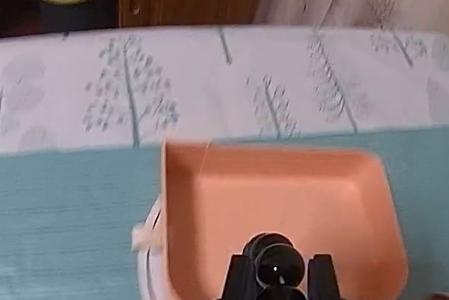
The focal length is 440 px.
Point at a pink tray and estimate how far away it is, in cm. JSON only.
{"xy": [331, 199], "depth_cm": 38.9}
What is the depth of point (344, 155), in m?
0.36
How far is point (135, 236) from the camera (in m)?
0.29
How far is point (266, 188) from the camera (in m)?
0.38
